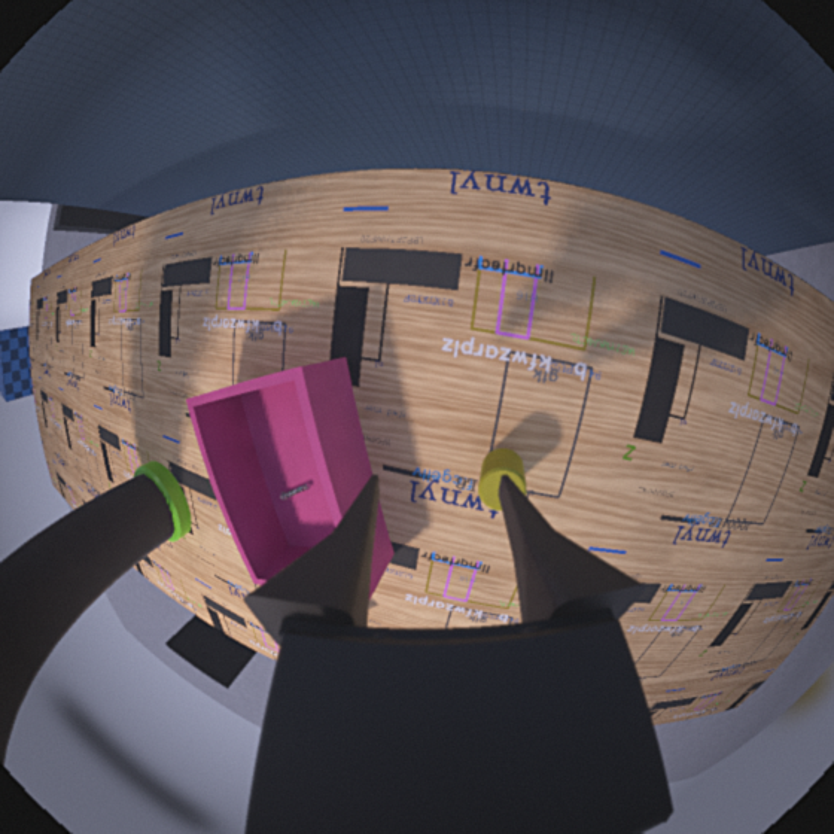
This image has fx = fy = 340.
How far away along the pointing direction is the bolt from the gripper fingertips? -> Around 0.07 metres forward.
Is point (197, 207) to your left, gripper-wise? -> Yes
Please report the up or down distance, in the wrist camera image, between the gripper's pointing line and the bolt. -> Shift 0.07 metres down to line up.
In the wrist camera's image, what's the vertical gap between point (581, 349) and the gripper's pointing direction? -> Offset is 0.04 metres up.
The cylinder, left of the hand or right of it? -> Should be right.
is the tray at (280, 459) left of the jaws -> Yes
